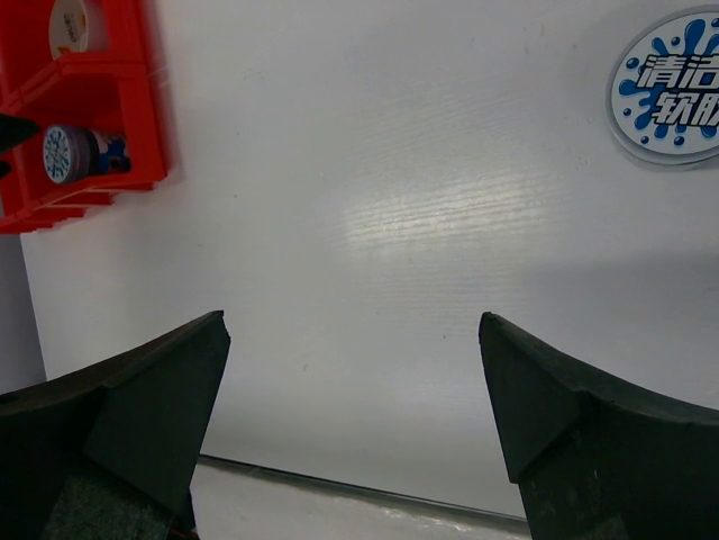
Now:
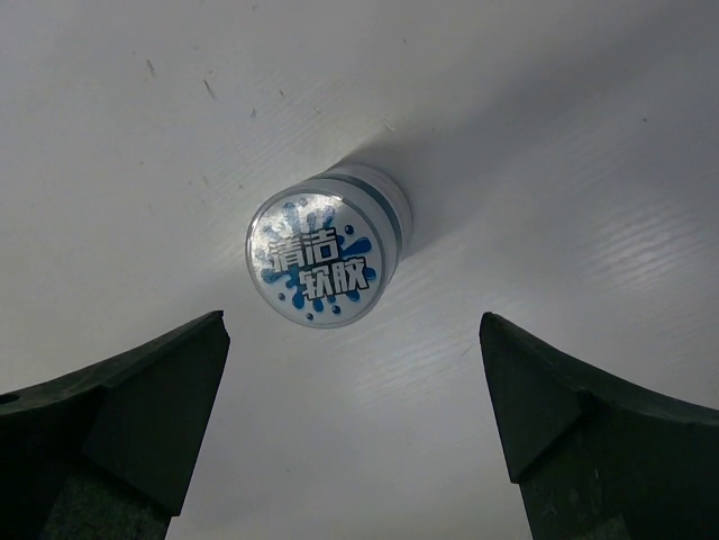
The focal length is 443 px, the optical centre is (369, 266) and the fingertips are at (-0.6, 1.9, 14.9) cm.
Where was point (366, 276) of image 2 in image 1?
out of view
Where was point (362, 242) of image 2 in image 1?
out of view
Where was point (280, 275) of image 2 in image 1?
[640, 91]
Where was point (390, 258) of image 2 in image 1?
out of view
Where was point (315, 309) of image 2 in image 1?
[655, 134]
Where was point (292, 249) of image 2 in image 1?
[672, 67]
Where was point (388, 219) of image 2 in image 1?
out of view
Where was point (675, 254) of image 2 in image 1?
out of view
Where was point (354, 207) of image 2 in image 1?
out of view
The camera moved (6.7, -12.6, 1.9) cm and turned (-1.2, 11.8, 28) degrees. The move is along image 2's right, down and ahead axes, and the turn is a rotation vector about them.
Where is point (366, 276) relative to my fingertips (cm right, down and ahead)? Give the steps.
In image 1: out of view, so can't triangulate
Depth ≈ 18.2 cm
Right of the camera = (x - centre x) · depth / focal length = (366 - 369) · 18.2 / 443 = -0.1 cm
Down from the camera = (y - centre y) · depth / focal length = (276 - 266) · 18.2 / 443 = 0.4 cm
From the fingertips = (right, down, depth) - fingertips = (-0.1, 0.4, 18.2) - (-0.6, 1.9, 14.9) = (0.5, -1.5, 3.3) cm
Would the fingertips close on that exact spot? no
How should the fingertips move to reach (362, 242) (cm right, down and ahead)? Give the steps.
In image 1: out of view, so can't triangulate
Depth ≈ 17.8 cm
Right of the camera = (x - centre x) · depth / focal length = (362 - 369) · 17.8 / 443 = -0.3 cm
Down from the camera = (y - centre y) · depth / focal length = (242 - 266) · 17.8 / 443 = -1.0 cm
From the fingertips = (right, down, depth) - fingertips = (-0.3, -1.0, 17.8) - (-0.6, 1.9, 14.9) = (0.3, -2.9, 2.9) cm
Would the fingertips close on that exact spot? no
